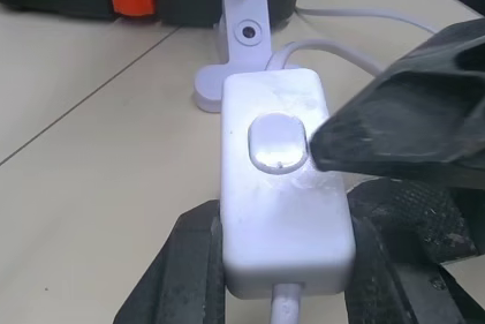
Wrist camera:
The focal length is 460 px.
The small white switch near x=278, y=136 measures 0.01 m across.
